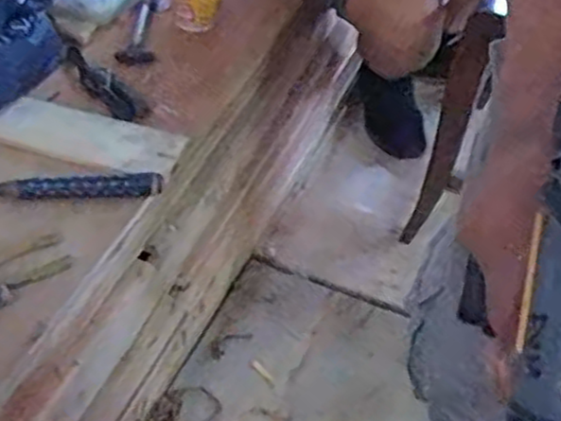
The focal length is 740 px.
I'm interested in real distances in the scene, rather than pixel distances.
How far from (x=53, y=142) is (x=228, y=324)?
398mm

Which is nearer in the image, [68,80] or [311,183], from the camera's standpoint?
[68,80]

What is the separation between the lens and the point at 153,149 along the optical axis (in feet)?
3.060

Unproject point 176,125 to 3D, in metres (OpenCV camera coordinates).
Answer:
(-0.141, -0.115, 0.999)

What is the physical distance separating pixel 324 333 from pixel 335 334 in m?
0.016

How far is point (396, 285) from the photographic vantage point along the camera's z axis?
122.2 centimetres

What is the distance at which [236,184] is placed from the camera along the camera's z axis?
3.665ft

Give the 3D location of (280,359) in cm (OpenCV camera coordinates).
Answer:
(0.0, 21.8, 109.9)

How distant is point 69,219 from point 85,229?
27 mm

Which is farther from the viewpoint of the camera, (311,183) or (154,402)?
(311,183)

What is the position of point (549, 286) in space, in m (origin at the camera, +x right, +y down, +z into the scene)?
(0.091, 0.026, 0.257)

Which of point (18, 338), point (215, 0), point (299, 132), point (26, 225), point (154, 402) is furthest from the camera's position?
point (299, 132)

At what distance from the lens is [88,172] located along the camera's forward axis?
88.0 cm

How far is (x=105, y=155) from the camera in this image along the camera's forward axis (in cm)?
91.3

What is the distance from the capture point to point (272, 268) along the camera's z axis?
1.220 metres

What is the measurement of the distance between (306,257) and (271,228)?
0.255ft

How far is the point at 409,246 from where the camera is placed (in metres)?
1.258

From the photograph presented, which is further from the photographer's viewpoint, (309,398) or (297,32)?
(297,32)

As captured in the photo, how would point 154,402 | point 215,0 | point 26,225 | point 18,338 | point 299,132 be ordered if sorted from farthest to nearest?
point 299,132 → point 215,0 → point 154,402 → point 26,225 → point 18,338

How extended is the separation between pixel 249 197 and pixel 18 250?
442 mm

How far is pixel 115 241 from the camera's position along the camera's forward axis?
2.730 feet

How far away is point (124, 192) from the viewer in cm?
86.3

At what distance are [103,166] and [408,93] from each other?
0.845 metres
